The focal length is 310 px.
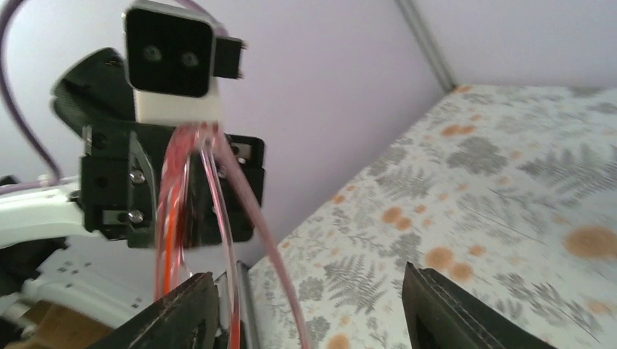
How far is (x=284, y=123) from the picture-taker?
74.5 centimetres

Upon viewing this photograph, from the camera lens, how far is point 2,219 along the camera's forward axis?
326mm

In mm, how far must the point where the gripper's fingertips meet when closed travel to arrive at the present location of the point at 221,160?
94

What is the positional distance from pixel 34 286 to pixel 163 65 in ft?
1.312

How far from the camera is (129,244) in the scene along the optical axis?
0.156 meters

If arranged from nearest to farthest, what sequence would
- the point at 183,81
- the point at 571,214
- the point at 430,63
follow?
the point at 183,81
the point at 571,214
the point at 430,63

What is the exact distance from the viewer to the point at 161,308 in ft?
0.227

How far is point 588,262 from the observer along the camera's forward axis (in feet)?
1.094

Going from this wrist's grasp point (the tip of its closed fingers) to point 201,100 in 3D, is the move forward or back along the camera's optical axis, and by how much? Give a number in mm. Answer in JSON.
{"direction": "forward", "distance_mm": 83}

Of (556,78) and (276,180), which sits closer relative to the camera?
(556,78)

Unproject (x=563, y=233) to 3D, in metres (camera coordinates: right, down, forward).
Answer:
(0.304, 0.068, 0.371)

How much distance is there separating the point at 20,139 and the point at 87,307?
415 mm

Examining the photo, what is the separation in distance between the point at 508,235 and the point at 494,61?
42.3 cm

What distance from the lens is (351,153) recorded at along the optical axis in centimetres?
81.6

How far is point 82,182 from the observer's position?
0.168m

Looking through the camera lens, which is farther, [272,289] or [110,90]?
[272,289]

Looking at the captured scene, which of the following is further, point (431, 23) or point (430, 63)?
point (430, 63)

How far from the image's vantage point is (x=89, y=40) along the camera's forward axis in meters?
0.591

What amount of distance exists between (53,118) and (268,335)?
589mm

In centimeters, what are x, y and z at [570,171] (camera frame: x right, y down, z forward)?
(35.8, -0.8, 42.5)

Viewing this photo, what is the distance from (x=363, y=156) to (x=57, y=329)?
81.4 centimetres

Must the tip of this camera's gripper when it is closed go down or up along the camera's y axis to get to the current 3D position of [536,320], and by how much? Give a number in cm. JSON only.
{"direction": "down", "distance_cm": 11.6}

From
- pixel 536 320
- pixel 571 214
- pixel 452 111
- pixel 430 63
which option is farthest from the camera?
pixel 430 63

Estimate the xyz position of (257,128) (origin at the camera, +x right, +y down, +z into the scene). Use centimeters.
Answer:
(-12.1, -11.5, 73.2)

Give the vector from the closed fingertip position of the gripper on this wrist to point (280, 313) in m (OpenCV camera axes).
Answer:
(-0.056, 0.218, 0.482)

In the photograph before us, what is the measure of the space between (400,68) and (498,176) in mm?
409

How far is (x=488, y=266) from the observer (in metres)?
0.399
